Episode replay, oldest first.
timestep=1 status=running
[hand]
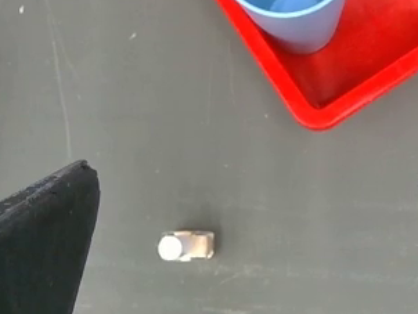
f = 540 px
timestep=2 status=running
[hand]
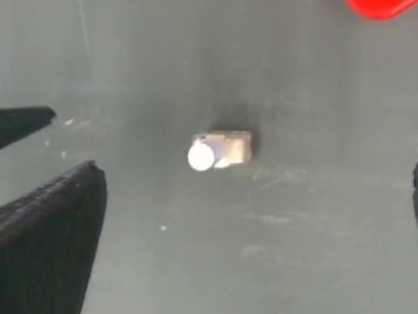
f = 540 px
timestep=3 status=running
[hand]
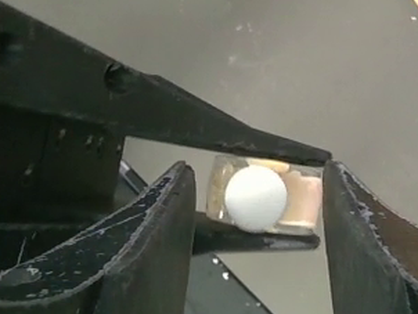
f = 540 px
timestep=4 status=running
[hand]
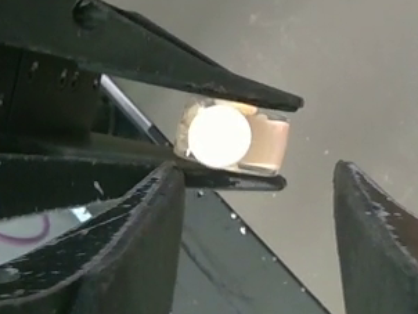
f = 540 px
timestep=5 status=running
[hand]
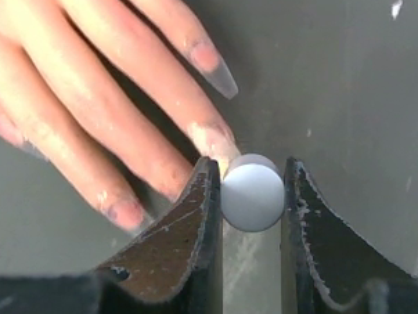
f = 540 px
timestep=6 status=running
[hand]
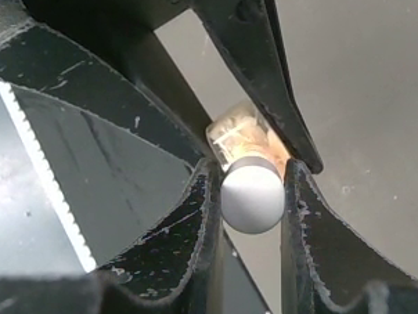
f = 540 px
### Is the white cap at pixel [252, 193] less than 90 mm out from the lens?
No

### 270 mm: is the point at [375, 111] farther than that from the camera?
Yes

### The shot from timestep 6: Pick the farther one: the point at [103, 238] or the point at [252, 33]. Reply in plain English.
As for the point at [103, 238] and the point at [252, 33], the farther away is the point at [103, 238].

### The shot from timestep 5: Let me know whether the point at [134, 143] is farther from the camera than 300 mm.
No

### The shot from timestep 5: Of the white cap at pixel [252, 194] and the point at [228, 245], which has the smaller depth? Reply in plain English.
Looking at the white cap at pixel [252, 194] and the point at [228, 245], what sits nearer the lens is the white cap at pixel [252, 194].

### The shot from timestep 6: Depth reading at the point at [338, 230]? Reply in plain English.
Along the camera's viewing axis, the point at [338, 230] is 97 mm out.

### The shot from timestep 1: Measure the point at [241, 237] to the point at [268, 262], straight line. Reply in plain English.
distance from the point at [241, 237] to the point at [268, 262] is roughly 29 mm

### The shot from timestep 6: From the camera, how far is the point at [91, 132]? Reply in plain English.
The camera depth at the point at [91, 132] is 494 mm.

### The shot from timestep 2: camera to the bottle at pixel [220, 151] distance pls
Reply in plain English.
The distance between the lens and the bottle at pixel [220, 151] is 332 mm.

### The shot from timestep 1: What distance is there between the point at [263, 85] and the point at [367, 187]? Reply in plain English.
The straight-line distance between the point at [263, 85] and the point at [367, 187] is 119 mm.

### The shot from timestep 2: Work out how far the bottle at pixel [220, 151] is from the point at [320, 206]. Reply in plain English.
Straight-line distance, the bottle at pixel [220, 151] to the point at [320, 206]: 90 mm.

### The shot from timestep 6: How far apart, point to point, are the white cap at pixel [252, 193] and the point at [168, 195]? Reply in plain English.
Measured in 3D, the distance from the white cap at pixel [252, 193] to the point at [168, 195] is 350 mm.

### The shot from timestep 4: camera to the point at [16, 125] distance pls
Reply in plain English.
The point at [16, 125] lies at roughly 170 mm from the camera.

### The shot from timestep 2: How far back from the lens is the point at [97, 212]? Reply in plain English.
Measured from the camera, the point at [97, 212] is 149 mm away.

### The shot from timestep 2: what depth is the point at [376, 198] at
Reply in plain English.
Looking through the camera, the point at [376, 198] is about 362 mm away.

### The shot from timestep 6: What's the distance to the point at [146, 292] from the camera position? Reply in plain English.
The point at [146, 292] appears at a camera distance of 72 mm.

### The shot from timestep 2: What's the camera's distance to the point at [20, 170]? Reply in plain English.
Along the camera's viewing axis, the point at [20, 170] is 442 mm out.

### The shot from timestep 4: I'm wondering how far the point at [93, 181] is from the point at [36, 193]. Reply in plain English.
The point at [36, 193] and the point at [93, 181] are 16 mm apart.

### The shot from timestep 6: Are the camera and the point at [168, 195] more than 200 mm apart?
Yes

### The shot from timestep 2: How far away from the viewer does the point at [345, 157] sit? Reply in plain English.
Along the camera's viewing axis, the point at [345, 157] is 365 mm out.

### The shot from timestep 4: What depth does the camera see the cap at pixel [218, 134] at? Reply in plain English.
The image puts the cap at pixel [218, 134] at a depth of 134 mm.

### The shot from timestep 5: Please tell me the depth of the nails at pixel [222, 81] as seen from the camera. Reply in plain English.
The camera is separated from the nails at pixel [222, 81] by 172 mm.

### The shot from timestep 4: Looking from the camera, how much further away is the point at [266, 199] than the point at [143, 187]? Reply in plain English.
Depth-wise, the point at [266, 199] exceeds the point at [143, 187] by 388 mm.

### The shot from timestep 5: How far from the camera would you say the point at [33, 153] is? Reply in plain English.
The image puts the point at [33, 153] at a depth of 211 mm.

